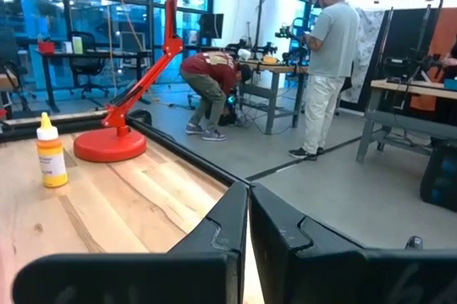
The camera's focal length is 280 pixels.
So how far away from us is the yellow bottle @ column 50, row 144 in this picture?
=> 42.4 centimetres
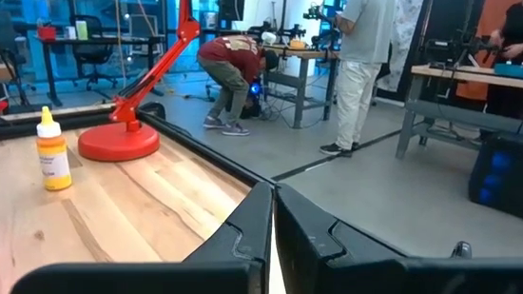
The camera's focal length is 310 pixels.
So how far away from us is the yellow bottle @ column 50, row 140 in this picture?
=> 42.4 centimetres
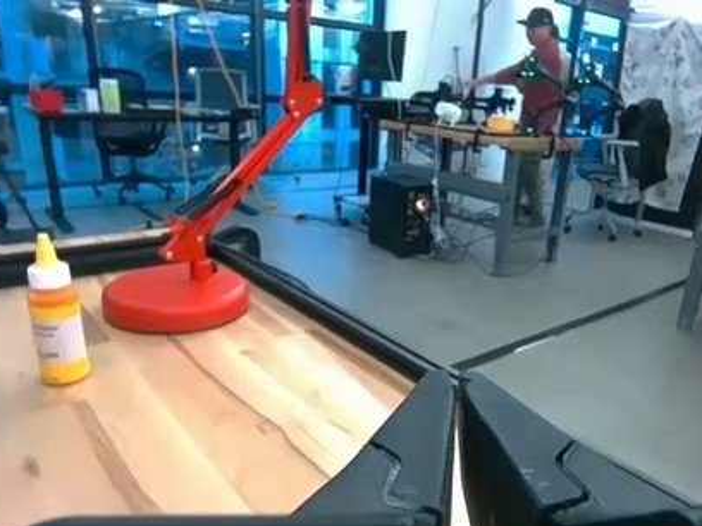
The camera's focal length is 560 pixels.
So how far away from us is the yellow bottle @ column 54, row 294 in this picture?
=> 42.5 centimetres
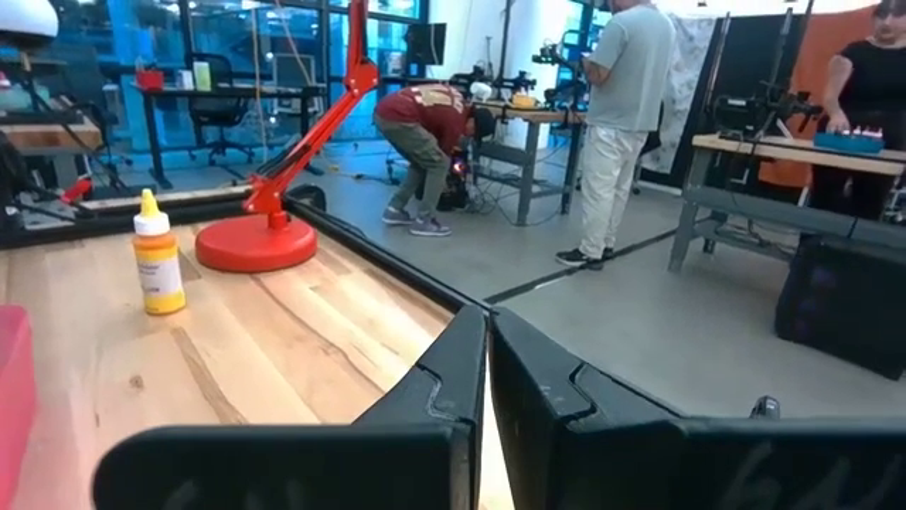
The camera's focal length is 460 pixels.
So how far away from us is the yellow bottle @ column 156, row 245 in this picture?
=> 42.4 centimetres
